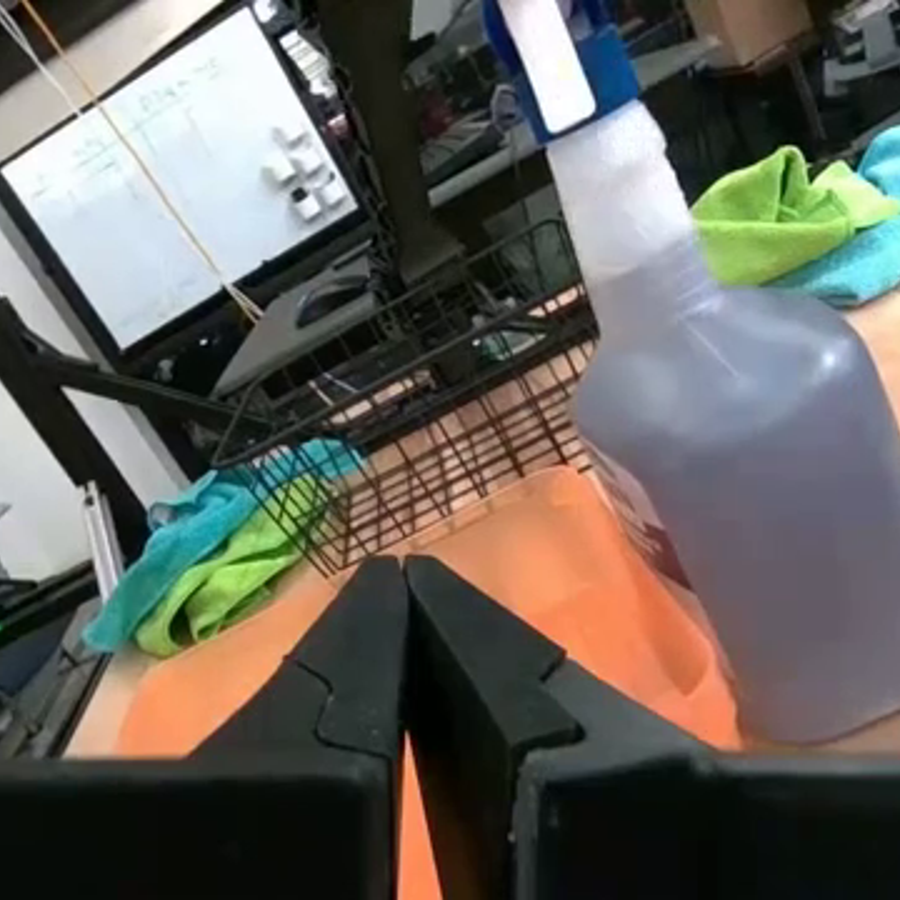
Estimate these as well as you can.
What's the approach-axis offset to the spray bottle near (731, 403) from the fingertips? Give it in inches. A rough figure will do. 5 in
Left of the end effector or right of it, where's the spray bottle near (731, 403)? Right
